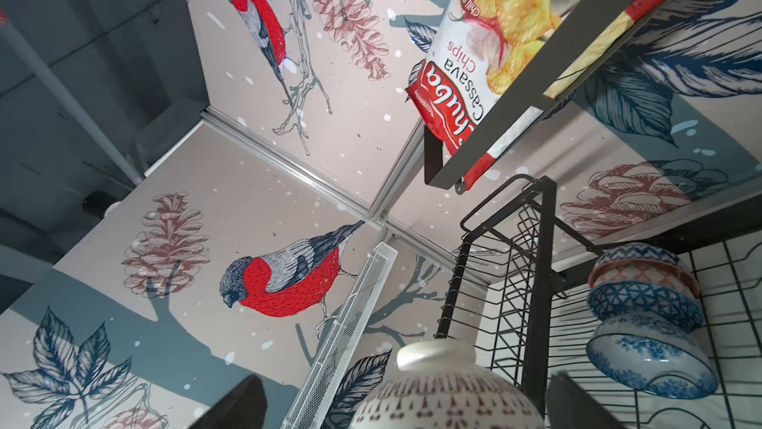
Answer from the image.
Operator: The patterned bowl seen at x=637, y=347, left or right of the fingertips, and how much (inches)? A rough figure will do. Write numbers in words.
Robot: Right twelve inches
Operator: The black dish rack seen at x=539, y=335, left or right of the fingertips, and how much (inches)? A rough figure will do. Write numbers in words.
Robot: Right five inches
Operator: The blue geometric bowl seen at x=615, y=297, left or right of the fingertips, and how much (inches)? A rough figure will do. Write numbers in words.
Robot: Right eleven inches
